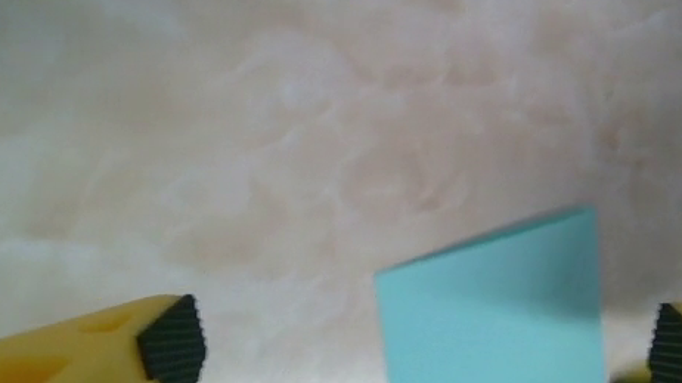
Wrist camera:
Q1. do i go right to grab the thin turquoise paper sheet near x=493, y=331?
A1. Yes

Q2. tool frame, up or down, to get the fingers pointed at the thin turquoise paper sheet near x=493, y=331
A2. Down

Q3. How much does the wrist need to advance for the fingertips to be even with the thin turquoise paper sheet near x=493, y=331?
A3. 3.6 inches

